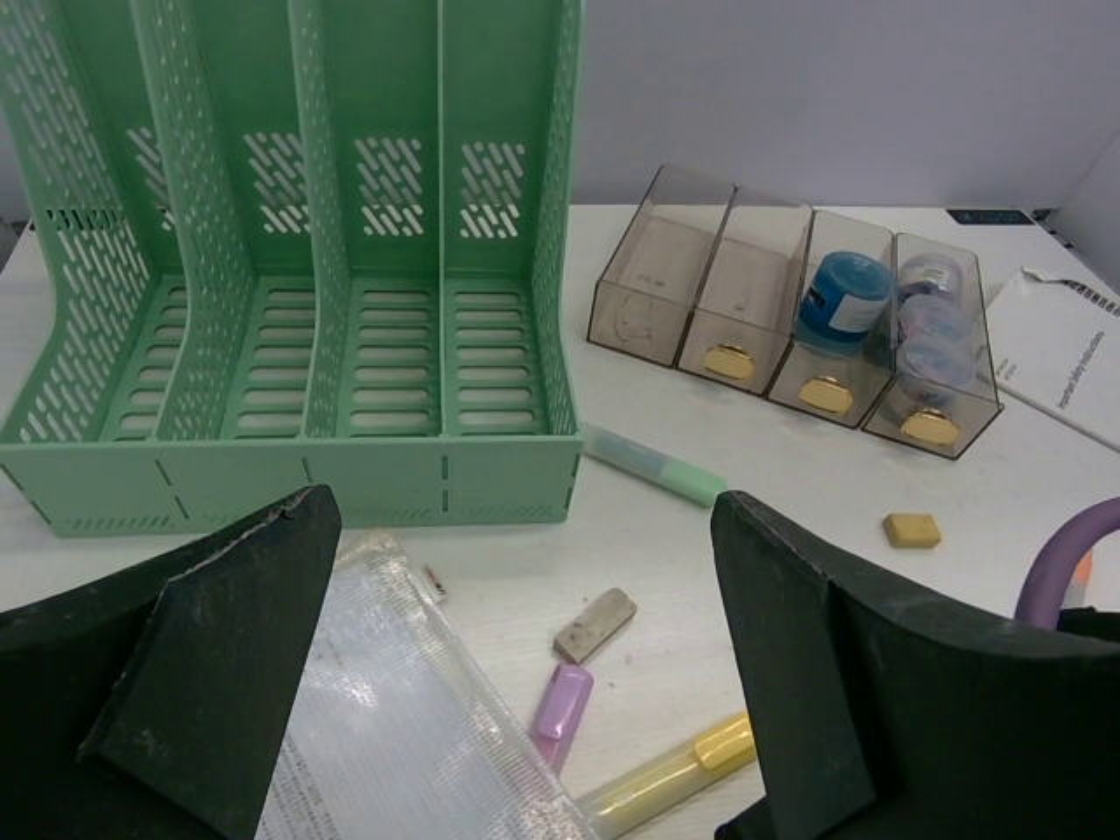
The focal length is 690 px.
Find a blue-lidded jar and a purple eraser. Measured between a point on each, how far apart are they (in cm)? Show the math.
Blue-lidded jar: pixel (849, 293), depth: about 56.6 cm
Purple eraser: pixel (569, 686), depth: about 38.1 cm
Difference across the image: about 34.9 cm
Depth difference = 56.6 - 38.1 = 18.5 cm
Total distance = sqrt(difference across the image^2 + depth difference^2) = sqrt(34.9^2 + 18.5^2) = 39.5 cm
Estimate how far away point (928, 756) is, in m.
0.066
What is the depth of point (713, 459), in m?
0.524
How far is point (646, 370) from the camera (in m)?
0.581
